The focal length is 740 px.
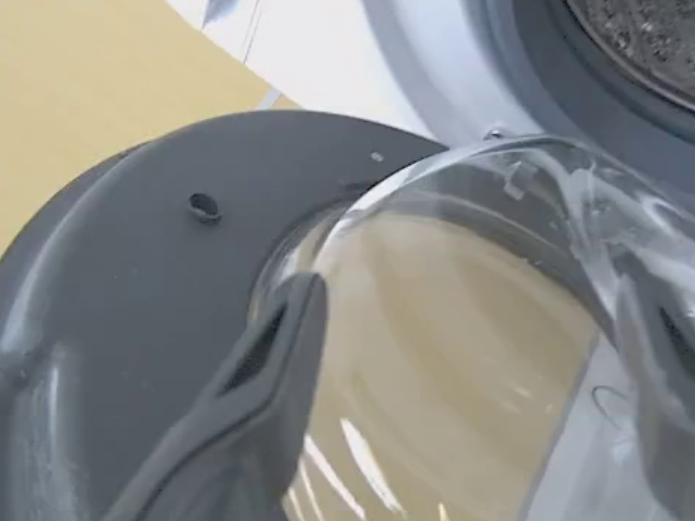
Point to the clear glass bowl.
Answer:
(582, 441)

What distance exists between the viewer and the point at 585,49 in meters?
0.49

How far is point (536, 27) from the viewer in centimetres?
45.4

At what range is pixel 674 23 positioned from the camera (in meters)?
0.56

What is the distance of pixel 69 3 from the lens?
3.771 feet

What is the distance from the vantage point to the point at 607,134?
49.1 cm

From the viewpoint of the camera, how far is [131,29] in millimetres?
1157

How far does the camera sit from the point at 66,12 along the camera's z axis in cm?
114.6

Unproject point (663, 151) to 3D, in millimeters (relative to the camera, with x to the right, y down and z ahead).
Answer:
(226, -79, 500)

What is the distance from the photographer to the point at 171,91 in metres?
1.15
